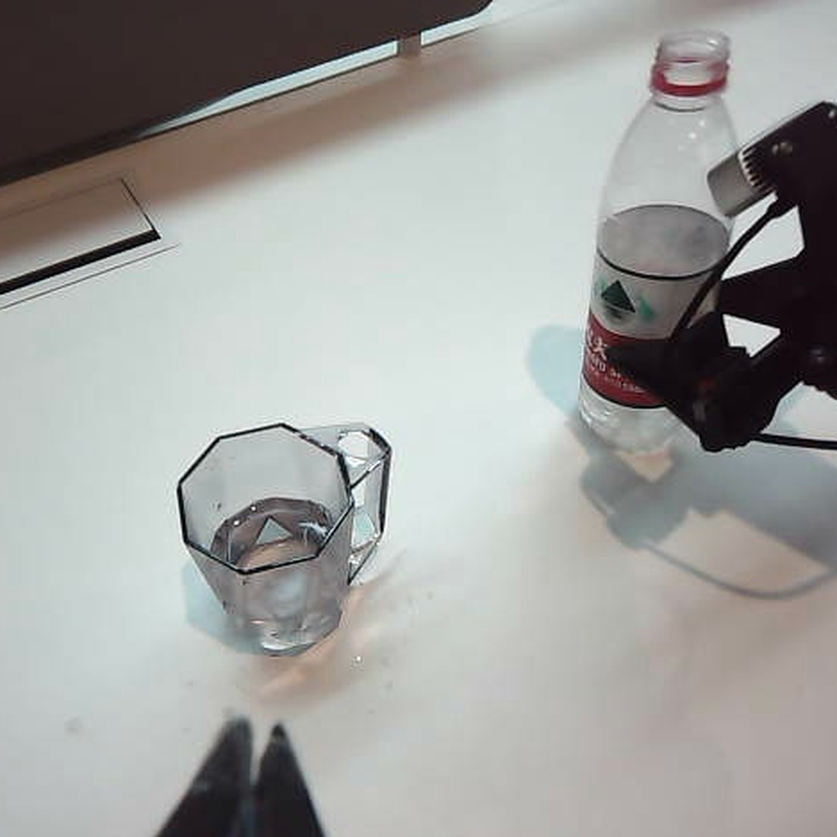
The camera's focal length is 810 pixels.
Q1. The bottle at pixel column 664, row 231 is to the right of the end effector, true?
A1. yes

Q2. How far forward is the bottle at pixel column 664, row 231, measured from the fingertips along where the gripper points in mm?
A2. 317

